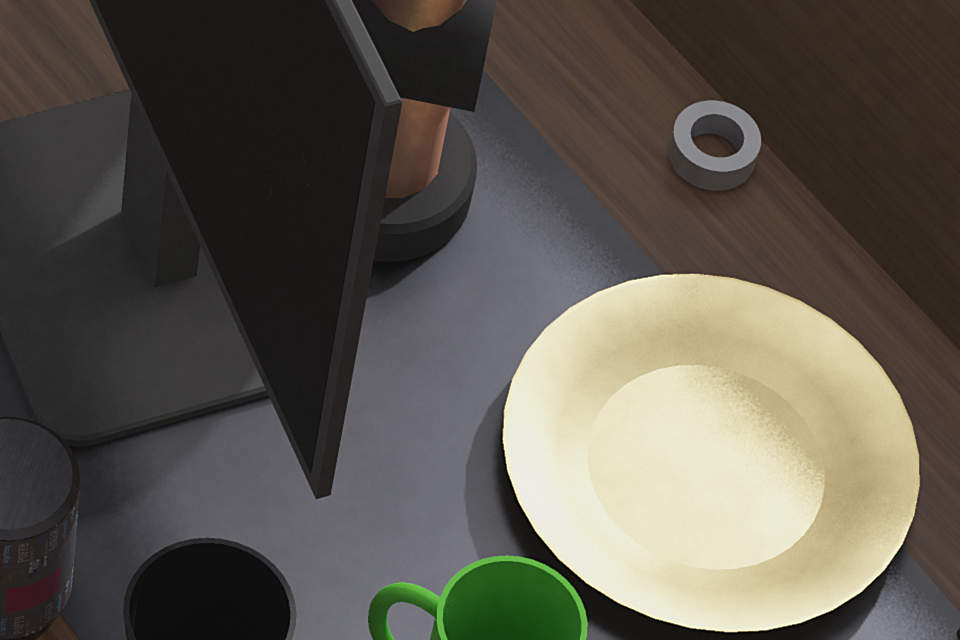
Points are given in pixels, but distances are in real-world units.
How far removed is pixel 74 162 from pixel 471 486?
0.985ft

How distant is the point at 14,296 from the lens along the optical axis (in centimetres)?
209.4

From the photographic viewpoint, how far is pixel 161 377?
2076mm

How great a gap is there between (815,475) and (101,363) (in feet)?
1.317

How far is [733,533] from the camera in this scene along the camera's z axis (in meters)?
2.074

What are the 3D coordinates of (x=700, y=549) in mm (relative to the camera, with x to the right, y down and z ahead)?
(121, 126, 2065)

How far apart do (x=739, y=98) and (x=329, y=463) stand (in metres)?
0.892

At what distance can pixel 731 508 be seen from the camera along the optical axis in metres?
2.083

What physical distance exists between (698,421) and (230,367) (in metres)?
0.264

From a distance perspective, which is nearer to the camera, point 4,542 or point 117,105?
point 4,542

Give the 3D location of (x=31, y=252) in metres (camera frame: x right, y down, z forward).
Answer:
(-0.251, -0.038, 2.112)

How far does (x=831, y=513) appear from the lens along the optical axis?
2086mm

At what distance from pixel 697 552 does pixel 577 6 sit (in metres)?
0.387

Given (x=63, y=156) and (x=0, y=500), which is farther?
(x=63, y=156)

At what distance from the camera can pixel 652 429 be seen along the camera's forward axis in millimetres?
2106

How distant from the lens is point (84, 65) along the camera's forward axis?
2.204 metres

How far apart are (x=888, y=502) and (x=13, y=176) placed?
0.526 metres

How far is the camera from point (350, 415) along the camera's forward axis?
209.0 cm

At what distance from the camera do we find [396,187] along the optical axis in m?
2.127

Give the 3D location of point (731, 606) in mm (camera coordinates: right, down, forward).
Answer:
(136, 155, 2033)
